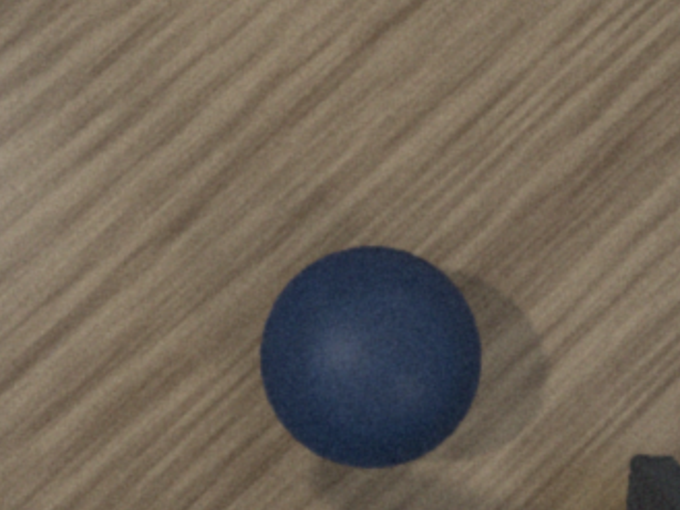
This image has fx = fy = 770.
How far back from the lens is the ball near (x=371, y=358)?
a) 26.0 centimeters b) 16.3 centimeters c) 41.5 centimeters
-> b) 16.3 centimeters
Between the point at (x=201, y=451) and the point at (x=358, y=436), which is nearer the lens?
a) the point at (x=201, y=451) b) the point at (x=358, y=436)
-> b) the point at (x=358, y=436)
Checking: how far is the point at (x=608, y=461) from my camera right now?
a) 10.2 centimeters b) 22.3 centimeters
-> b) 22.3 centimeters
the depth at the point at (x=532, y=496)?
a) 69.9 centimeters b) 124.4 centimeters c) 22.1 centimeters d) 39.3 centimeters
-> c) 22.1 centimeters
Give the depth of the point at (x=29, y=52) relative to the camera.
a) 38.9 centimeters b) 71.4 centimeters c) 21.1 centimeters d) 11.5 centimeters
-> c) 21.1 centimeters
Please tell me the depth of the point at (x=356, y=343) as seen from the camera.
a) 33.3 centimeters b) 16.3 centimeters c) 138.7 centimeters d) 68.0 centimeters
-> b) 16.3 centimeters
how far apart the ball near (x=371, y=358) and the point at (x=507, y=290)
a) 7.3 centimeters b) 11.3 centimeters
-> a) 7.3 centimeters
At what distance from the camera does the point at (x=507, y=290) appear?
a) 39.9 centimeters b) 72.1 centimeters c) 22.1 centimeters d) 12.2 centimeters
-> c) 22.1 centimeters
